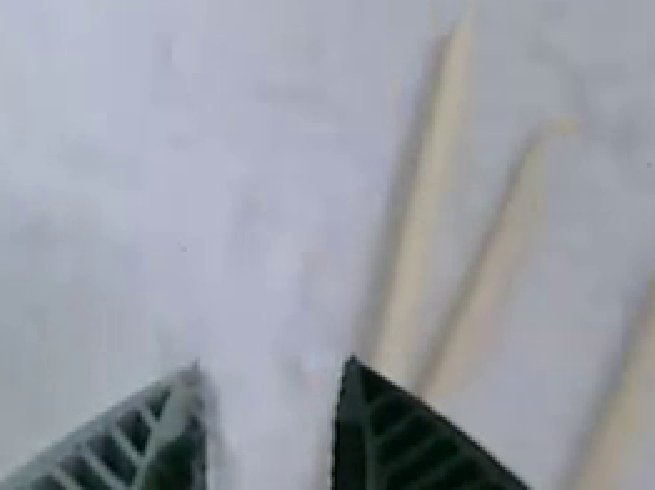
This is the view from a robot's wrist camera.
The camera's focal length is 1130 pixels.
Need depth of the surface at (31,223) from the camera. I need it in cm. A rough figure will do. 19 cm
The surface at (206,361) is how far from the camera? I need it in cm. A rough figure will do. 19 cm
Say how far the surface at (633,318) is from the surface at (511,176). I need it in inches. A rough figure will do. 1 in
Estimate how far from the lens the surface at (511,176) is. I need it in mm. 188 mm
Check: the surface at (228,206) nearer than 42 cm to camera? yes
